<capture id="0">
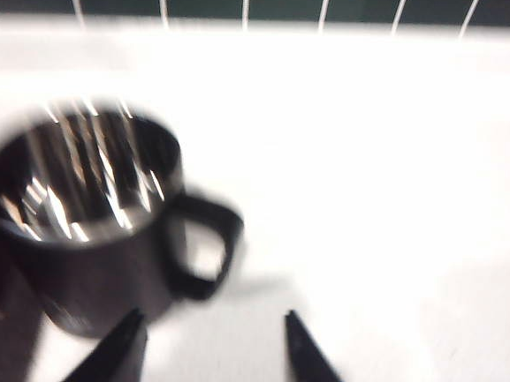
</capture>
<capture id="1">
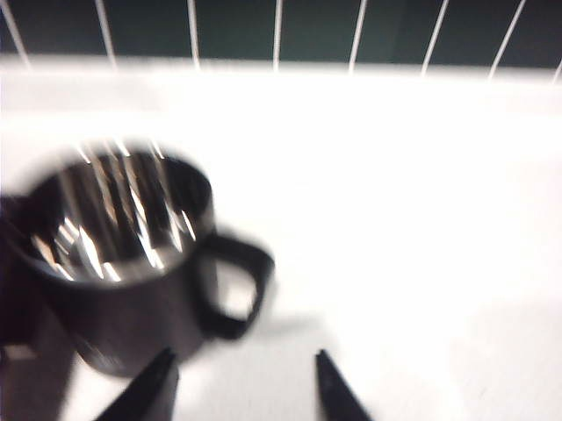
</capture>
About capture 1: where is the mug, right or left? Left
